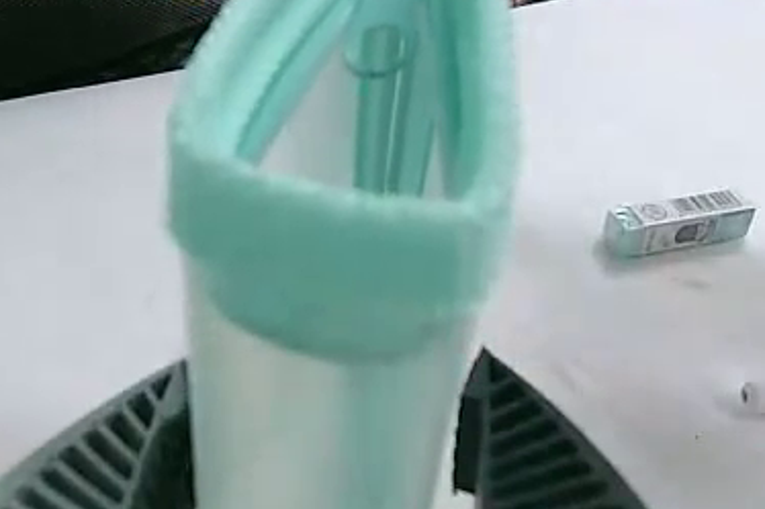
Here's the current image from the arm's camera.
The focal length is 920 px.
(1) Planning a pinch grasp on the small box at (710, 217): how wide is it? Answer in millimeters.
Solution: 20 mm
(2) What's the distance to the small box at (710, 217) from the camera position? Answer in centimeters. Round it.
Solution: 38 cm
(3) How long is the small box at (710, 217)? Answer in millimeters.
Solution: 58 mm
